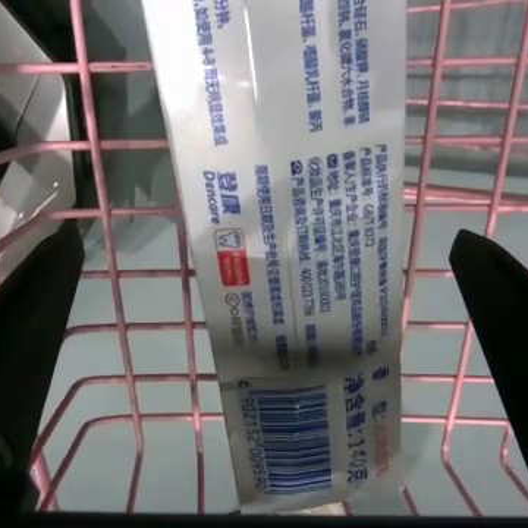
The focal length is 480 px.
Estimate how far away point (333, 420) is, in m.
0.105
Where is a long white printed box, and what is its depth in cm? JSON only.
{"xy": [279, 71], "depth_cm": 7.8}
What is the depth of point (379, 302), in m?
0.095
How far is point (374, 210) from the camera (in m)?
0.088
